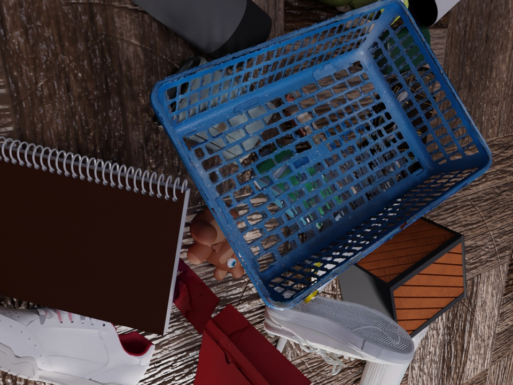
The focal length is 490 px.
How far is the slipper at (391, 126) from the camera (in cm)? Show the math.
Opposite edges: (426, 64), (409, 173)
Physical size parallel to the image plane ≈ 18.1 cm
Size in pixels = √((426 - 409)² + (173 - 64)²) = 110 px
Distance from the camera = focal length × physical size / size in pixels = 490 × 18.1 / 110 = 80.6 cm
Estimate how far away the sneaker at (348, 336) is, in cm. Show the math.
Opposite edges: (264, 322), (414, 351)
Physical size parallel to the image plane ≈ 24.2 cm
Size in pixels = √((414 - 264)² + (351 - 322)²) = 153 px
Distance from the camera = focal length × physical size / size in pixels = 490 × 24.2 / 153 = 77.5 cm
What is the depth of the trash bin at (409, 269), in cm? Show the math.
Opposite edges: (366, 306), (462, 235)
Physical size parallel to the image plane ≈ 21.0 cm
Size in pixels = √((462 - 366)² + (306 - 235)²) = 119 px
Distance from the camera = focal length × physical size / size in pixels = 490 × 21.0 / 119 = 86.5 cm
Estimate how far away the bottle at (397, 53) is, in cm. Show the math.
Opposite edges: (371, 47), (429, 46)
Physical size parallel to the image plane ≈ 8.6 cm
Size in pixels = √((429 - 371)² + (47 - 46)²) = 58 px
Distance from the camera = focal length × physical size / size in pixels = 490 × 8.6 / 58 = 72.7 cm
